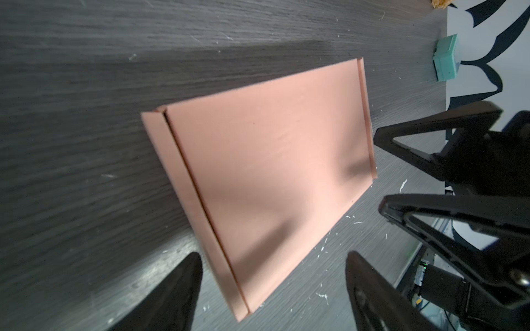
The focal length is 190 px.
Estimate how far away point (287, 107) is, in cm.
10.4
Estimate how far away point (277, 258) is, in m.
0.104
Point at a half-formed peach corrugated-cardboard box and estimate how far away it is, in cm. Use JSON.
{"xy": [265, 149], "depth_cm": 9.7}
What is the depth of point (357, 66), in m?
0.144
